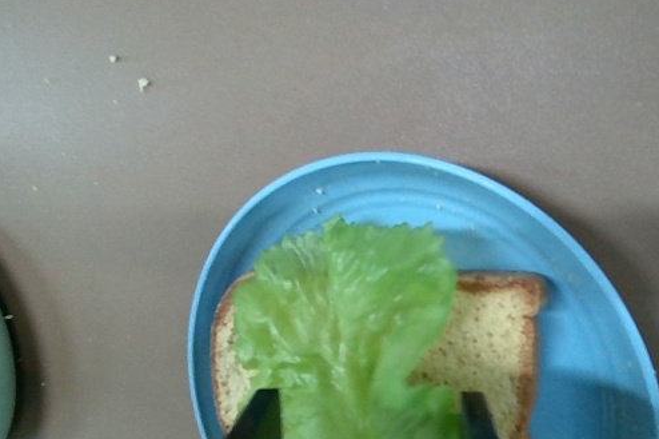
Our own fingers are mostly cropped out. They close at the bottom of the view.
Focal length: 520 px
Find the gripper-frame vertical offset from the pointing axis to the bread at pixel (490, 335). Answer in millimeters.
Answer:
Up by 21 mm
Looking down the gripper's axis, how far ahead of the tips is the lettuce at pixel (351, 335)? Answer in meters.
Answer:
About 0.023 m
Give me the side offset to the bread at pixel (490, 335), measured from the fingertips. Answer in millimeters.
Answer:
Right by 40 mm
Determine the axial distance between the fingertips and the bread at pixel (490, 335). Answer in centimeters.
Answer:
About 1.8 cm
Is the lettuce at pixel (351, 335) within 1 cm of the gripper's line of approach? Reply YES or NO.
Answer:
NO
